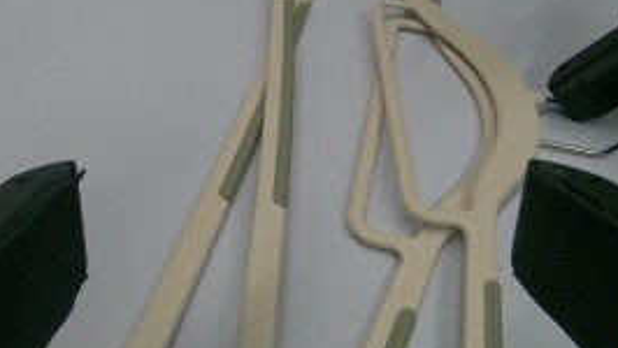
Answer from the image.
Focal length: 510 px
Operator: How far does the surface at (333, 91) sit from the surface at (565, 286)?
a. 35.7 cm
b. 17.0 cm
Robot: b. 17.0 cm
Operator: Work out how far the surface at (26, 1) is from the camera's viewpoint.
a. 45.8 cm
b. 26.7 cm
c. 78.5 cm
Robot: b. 26.7 cm
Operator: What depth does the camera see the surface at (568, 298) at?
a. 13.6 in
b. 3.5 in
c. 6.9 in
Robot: b. 3.5 in
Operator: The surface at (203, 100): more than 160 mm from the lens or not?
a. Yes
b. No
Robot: a. Yes
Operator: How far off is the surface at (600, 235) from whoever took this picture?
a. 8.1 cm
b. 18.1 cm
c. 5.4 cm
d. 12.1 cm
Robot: a. 8.1 cm
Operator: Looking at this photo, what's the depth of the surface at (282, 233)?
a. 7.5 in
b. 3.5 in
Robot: a. 7.5 in
